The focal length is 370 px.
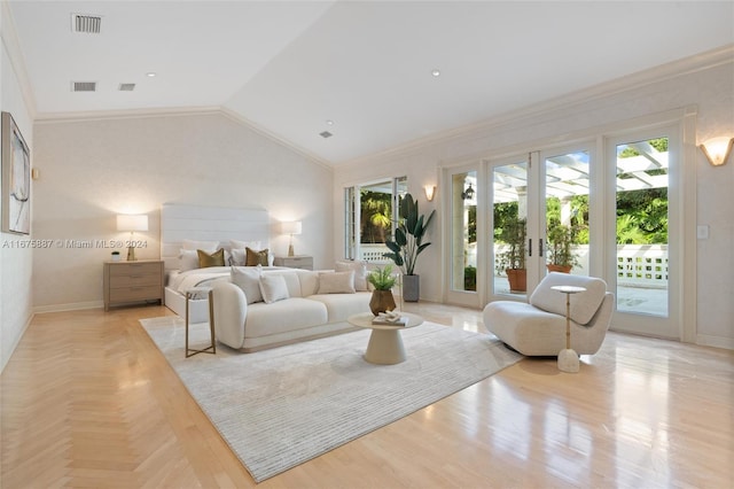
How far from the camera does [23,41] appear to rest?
3.40 metres

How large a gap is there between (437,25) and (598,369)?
3507 millimetres

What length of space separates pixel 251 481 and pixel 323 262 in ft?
21.5

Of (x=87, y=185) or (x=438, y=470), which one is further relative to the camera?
(x=87, y=185)

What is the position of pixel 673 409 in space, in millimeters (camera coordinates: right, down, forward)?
(1888, 1013, 2283)

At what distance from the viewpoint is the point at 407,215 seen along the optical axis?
6.28m

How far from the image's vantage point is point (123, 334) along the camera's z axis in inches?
161

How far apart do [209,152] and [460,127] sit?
4.38 meters

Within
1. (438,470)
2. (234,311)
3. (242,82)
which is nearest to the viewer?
(438,470)

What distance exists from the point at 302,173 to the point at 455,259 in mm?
3767

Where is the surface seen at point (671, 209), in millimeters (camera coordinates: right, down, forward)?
(3150, -362, 3838)

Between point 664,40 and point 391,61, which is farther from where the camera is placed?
point 391,61

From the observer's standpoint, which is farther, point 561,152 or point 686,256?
point 561,152

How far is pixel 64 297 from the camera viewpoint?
539 centimetres

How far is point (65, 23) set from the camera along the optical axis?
324 centimetres

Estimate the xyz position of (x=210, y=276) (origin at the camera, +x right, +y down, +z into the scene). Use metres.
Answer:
(-2.09, 0.42, 4.96)

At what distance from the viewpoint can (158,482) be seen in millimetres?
1580

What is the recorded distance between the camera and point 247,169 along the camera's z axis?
712cm

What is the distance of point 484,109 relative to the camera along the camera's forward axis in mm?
5090

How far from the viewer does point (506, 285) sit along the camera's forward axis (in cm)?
535

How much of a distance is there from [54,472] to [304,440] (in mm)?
1102

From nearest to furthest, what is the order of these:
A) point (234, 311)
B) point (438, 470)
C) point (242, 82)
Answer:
1. point (438, 470)
2. point (234, 311)
3. point (242, 82)

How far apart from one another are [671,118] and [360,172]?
5007 mm
